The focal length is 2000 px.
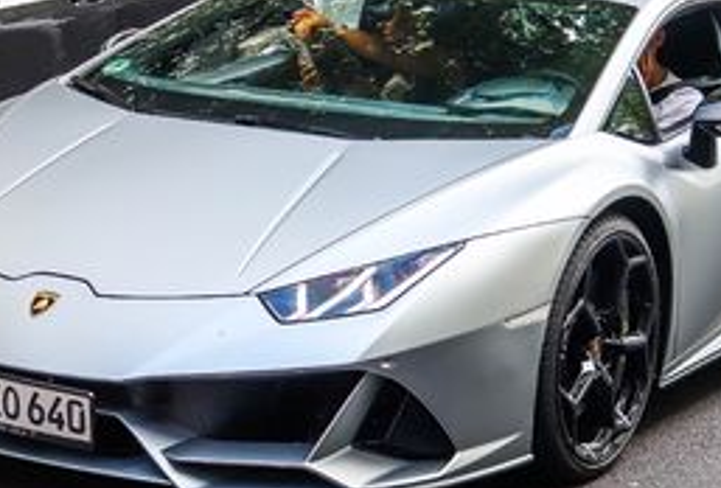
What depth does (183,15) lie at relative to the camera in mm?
6102

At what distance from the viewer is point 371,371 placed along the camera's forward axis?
4.35m

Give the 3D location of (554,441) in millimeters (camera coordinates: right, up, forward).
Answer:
(468, -478, 4837)

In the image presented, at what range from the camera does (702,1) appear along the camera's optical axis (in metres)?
6.07

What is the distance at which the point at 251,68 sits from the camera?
5627 mm

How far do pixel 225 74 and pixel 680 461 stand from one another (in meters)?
1.65

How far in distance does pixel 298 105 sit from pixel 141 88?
0.53m

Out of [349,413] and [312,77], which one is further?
[312,77]

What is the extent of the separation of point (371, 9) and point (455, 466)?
5.67ft

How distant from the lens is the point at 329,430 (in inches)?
172

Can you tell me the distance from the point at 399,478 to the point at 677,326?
1259mm

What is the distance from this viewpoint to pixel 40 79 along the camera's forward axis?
7956 mm

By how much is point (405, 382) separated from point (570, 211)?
726 mm

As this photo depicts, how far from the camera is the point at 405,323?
439 cm

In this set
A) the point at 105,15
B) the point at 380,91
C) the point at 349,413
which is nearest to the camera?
the point at 349,413

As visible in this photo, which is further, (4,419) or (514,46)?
(514,46)

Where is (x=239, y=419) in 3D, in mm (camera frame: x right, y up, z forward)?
(-267, -387, 4418)

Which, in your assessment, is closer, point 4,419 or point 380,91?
point 4,419

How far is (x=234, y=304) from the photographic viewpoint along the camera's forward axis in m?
4.42

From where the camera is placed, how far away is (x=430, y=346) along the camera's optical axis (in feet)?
14.5

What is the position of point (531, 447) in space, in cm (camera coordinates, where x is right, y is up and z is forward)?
(41, -49, 479)

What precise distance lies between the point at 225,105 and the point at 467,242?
42.1 inches

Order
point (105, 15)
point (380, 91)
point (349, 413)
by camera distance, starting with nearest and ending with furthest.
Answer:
point (349, 413), point (380, 91), point (105, 15)
